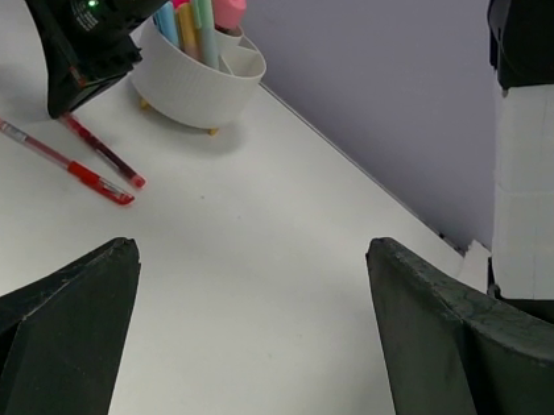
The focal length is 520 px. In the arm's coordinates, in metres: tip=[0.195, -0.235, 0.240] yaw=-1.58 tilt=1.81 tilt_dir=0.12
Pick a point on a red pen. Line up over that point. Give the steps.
Red pen: pixel (87, 177)
Going straight down, the gripper lands: below the picture
Offset right in the picture ~ -0.066 m
Offset up in the picture ~ 0.277 m
Picture right, in the arm's axes = (cos(yaw), sin(yaw)) = (cos(-1.58), sin(-1.58)) = (-0.009, -1.000)
Picture up, in the arm's axes = (-sin(yaw), cos(yaw)) = (1.000, -0.009)
Move = offset right * picture right + offset up * picture up = -0.066 * (-0.009, -1.000) + 0.277 * (1.000, -0.009) = (0.278, 0.064) m
Goal = tip + move = (0.195, -0.235) + (0.278, 0.064) = (0.473, -0.171) m
Distance to move = sqrt(0.278**2 + 0.064**2) = 0.285 m
Lined up already (within 0.02 m)? 0.285 >= 0.02, so no
